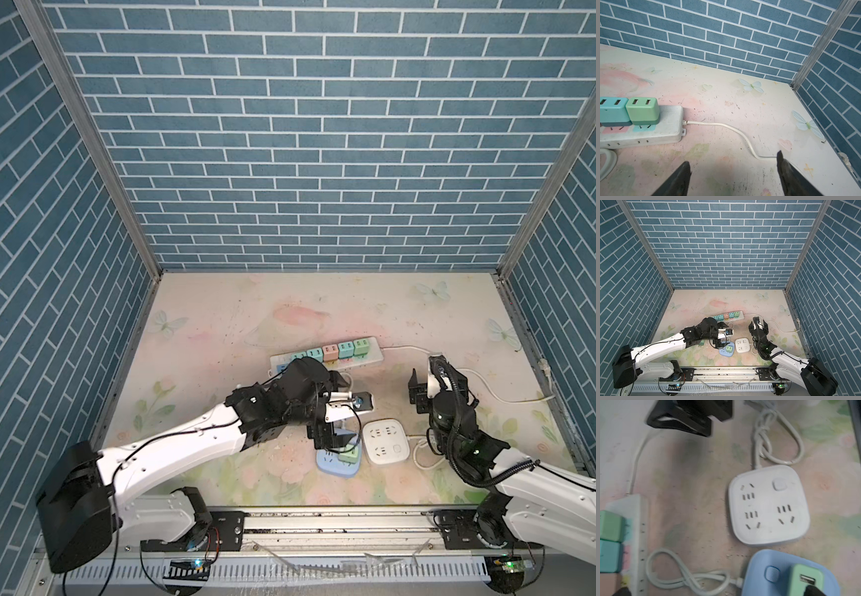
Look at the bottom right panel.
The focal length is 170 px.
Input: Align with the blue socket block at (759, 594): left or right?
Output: right
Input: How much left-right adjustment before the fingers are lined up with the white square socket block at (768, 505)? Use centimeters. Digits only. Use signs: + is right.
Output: +7.4
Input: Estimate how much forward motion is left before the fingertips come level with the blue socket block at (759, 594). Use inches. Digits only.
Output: 2.8
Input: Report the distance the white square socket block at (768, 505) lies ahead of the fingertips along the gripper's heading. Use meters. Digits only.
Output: 0.140
